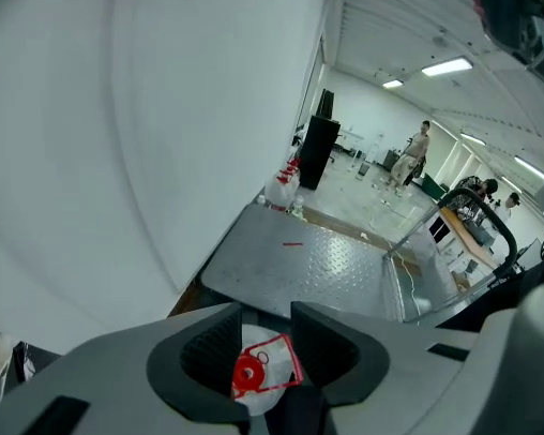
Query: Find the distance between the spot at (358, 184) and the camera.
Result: From where the picture was taken, the spot at (358, 184) is about 325.7cm away.
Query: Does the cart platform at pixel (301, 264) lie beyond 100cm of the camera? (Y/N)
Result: N
